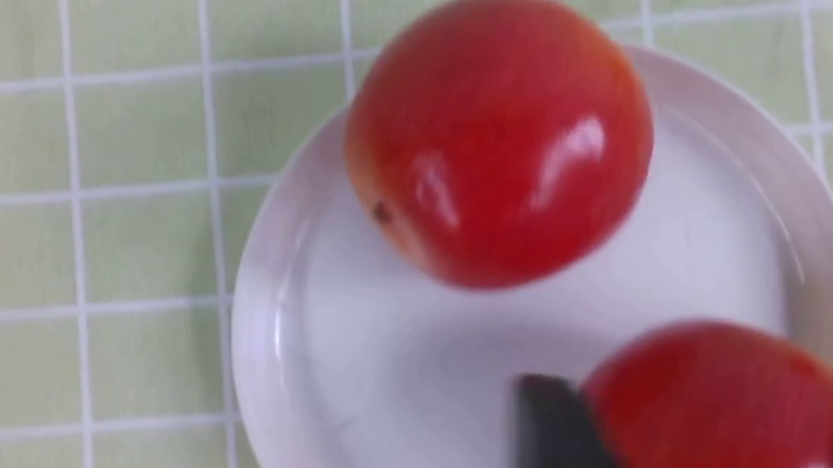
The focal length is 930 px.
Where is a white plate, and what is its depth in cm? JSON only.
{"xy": [371, 370], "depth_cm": 29.9}
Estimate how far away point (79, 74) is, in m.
0.321
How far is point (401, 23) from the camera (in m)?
0.308
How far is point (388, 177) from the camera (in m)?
0.223
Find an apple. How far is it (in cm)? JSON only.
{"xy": [498, 143], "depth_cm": 21.7}
